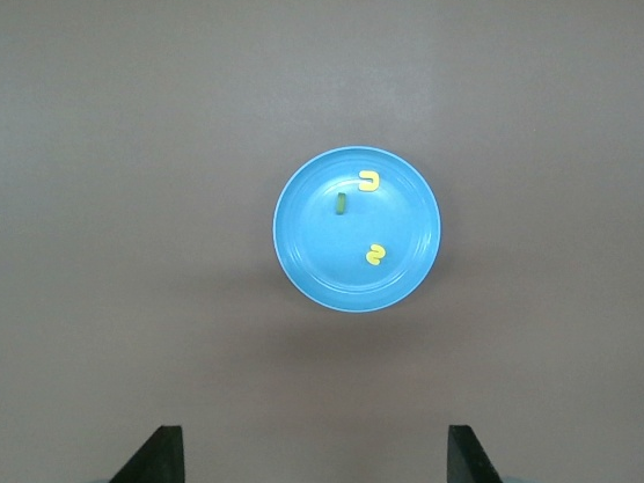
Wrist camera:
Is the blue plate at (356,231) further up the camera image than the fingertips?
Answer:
Yes
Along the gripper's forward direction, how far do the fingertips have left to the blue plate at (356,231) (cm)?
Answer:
39.5 cm
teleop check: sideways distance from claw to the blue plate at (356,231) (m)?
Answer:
Right by 0.023 m
